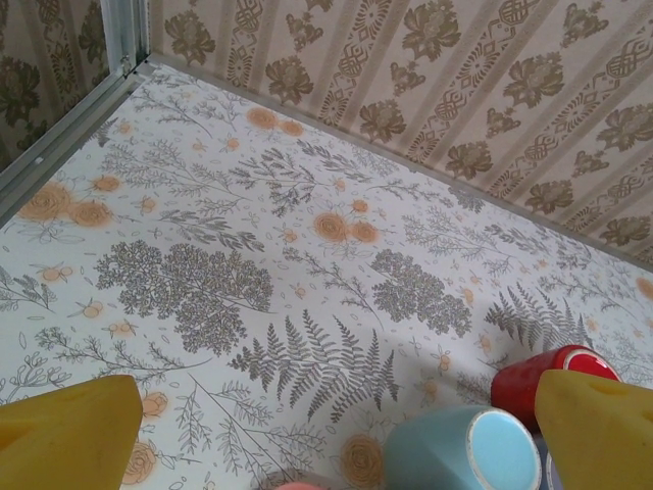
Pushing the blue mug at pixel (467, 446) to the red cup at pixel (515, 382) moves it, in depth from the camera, farther
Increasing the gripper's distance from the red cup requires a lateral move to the left.
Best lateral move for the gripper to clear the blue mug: left.
